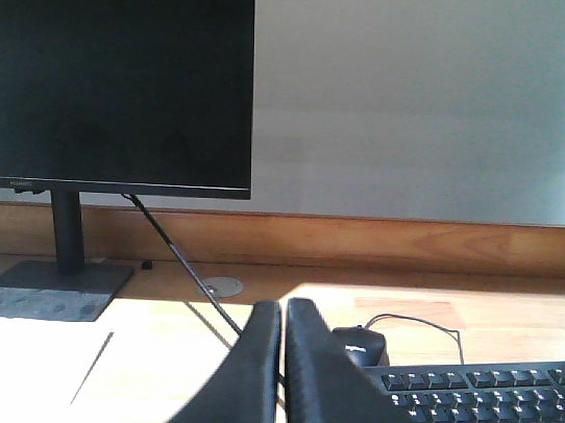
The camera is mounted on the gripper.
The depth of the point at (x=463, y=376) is 50.7 cm.
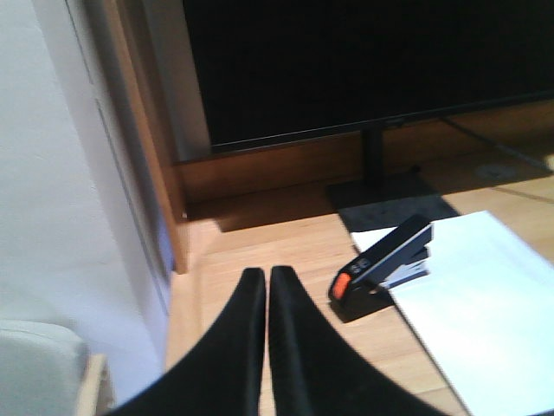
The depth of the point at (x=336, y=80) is 57.7 cm.
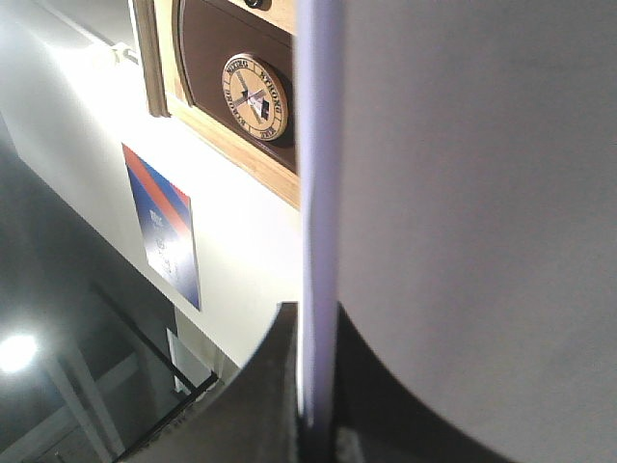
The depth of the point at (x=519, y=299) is 39.2 cm.
